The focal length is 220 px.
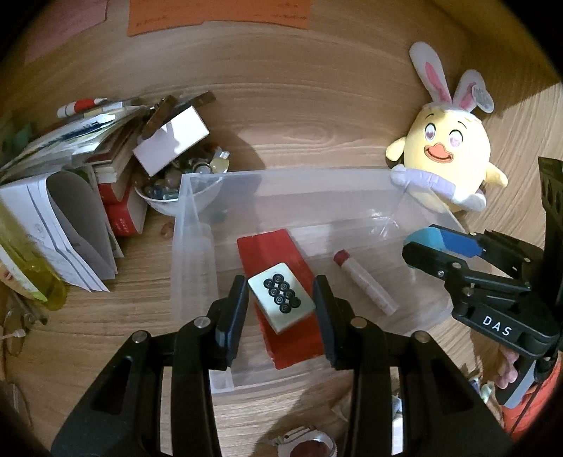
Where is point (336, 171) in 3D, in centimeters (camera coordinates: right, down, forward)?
(5.3, -5.3, 19.6)

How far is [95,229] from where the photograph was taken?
0.454 feet

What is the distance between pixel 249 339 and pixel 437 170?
0.310 metres

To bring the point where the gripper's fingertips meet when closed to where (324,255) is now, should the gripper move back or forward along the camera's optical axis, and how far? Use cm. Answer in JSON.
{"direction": "forward", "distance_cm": 8.9}

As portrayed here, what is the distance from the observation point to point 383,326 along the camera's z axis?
169 millimetres

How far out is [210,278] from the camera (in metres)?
0.174

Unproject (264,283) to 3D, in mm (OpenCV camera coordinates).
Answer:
(-9, 31, 115)

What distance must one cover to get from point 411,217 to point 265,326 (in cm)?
22.0

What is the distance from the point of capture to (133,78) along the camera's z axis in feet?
0.517

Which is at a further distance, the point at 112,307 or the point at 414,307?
the point at 414,307

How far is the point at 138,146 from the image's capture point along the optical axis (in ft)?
0.519

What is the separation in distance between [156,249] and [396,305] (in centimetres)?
24.4

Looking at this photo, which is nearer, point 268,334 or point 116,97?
point 268,334

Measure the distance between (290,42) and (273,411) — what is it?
35.9 centimetres

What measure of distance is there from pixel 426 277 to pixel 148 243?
1.050ft

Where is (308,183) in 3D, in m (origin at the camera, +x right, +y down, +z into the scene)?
(0.025, -0.041, 0.197)

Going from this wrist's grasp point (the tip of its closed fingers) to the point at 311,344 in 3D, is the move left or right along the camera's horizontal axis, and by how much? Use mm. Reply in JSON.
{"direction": "right", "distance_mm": 21}

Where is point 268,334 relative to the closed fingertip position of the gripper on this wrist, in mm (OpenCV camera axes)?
(-9, 38, 3)

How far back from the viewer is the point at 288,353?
4.85 inches

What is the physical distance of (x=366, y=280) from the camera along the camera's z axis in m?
0.184

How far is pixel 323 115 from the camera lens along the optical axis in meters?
0.271

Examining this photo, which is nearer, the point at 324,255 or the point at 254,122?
the point at 324,255

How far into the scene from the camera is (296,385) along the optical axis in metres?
0.132

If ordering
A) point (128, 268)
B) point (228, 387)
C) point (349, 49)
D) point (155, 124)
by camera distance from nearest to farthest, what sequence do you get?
point (228, 387), point (155, 124), point (128, 268), point (349, 49)

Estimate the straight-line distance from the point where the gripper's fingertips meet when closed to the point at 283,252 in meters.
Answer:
0.074

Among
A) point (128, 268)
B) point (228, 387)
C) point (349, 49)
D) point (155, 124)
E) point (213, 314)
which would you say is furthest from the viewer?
point (349, 49)

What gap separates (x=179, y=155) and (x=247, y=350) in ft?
0.633
